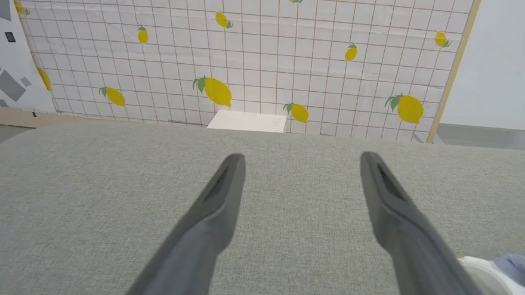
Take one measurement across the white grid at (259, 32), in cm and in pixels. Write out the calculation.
Physical size: about 113.0 cm
Edge pixels: (27, 16), (457, 47)
Apparent size = sqrt((457 - 27)^2 + (47 - 16)^2) = 431 px
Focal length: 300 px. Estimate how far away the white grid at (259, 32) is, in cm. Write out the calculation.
Distance = focal length * physical size / apparent size = 300 * 113.0 / 431 = 78.7 cm
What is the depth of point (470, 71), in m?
0.926
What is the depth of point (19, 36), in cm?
79.5
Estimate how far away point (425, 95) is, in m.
0.801
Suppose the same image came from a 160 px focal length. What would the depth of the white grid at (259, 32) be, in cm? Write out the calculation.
Distance = focal length * physical size / apparent size = 160 * 113.0 / 431 = 41.9 cm
